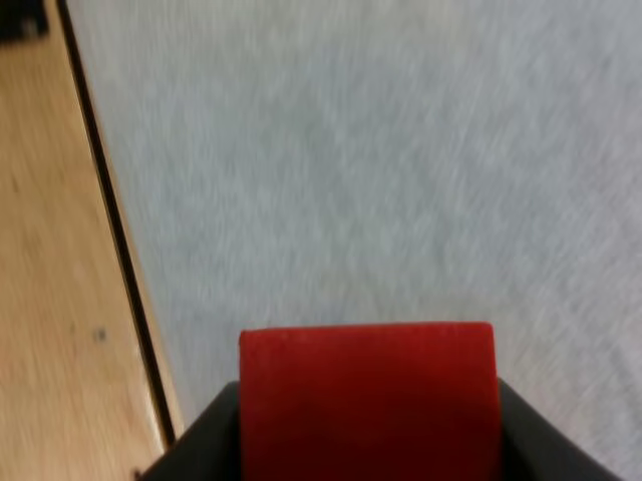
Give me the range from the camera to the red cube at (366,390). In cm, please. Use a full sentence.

From where the picture was taken, the red cube at (366,390) is about 9.1 cm away.

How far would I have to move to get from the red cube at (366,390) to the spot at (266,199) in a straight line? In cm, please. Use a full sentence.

The direct distance between the red cube at (366,390) and the spot at (266,199) works out to 24.4 cm.

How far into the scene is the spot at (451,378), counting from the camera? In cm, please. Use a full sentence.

The distance between the lens and the spot at (451,378) is 9.1 cm.

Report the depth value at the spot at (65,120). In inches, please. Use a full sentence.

The spot at (65,120) is at a depth of 12.9 in.

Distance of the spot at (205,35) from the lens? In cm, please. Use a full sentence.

The z-distance from the camera to the spot at (205,35) is 34.9 cm.

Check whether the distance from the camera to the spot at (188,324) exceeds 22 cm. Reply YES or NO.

YES

